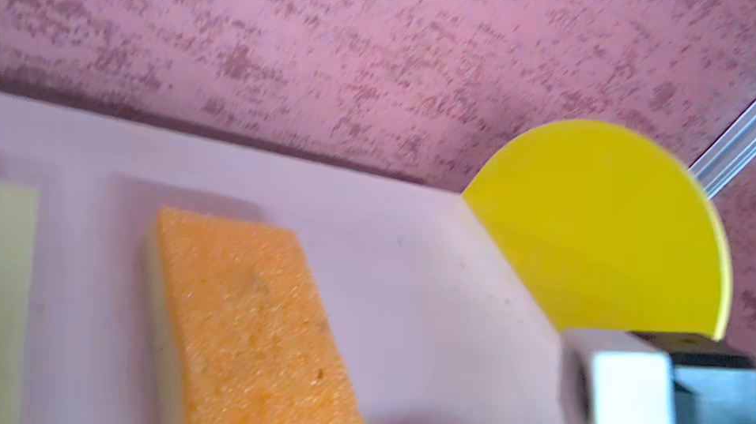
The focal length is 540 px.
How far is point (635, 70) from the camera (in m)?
0.52
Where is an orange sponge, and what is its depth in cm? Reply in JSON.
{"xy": [256, 390], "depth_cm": 18.3}
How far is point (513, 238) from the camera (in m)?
0.41
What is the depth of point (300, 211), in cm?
31.1
